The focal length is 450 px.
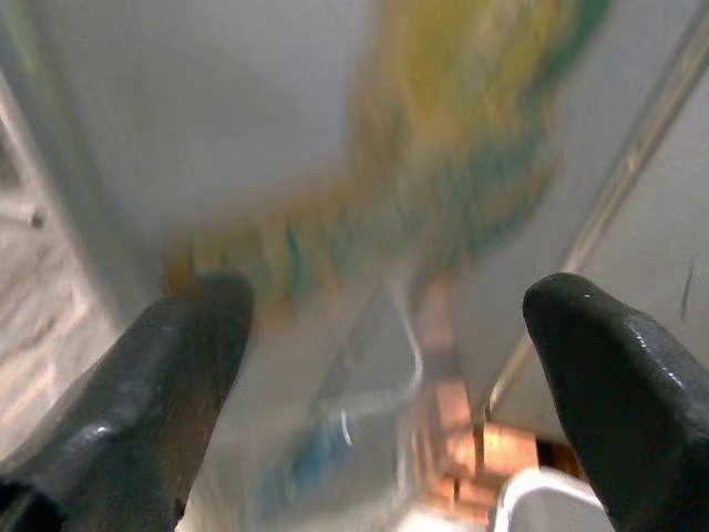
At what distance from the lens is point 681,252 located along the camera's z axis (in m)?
0.476

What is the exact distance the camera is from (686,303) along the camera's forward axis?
517 millimetres

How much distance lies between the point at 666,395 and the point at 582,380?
0.069 ft

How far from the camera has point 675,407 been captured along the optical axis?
0.197ft

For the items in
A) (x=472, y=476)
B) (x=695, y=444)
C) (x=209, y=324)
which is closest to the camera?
(x=695, y=444)

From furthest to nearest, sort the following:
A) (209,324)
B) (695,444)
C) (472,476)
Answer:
(472,476) → (209,324) → (695,444)

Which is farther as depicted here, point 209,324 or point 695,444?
point 209,324

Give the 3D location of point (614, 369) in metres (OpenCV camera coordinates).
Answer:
(0.042, 0.018, 0.072)

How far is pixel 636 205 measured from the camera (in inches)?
17.87

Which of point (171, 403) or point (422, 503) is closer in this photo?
point (171, 403)

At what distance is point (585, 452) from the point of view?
82 millimetres

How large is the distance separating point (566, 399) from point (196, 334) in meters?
0.071

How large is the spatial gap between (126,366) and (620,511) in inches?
3.11

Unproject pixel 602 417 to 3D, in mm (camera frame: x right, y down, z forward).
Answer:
(43, 27, 76)

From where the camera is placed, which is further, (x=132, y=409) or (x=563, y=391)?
(x=563, y=391)

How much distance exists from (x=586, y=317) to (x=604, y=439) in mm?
21

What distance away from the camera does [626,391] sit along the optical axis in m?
0.069

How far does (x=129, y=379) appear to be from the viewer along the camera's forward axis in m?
0.060

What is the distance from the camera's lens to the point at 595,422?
0.257 feet

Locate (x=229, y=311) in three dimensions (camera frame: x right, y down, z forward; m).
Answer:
(-0.024, 0.010, 0.086)

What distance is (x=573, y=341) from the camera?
0.085 metres
